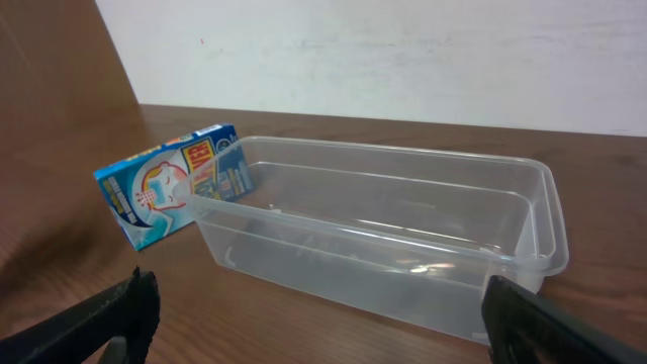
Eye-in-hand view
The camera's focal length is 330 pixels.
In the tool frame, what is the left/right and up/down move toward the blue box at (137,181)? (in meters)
Left 0.212 meters; down 0.085 meters

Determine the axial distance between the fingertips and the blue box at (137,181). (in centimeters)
~26.7 centimeters

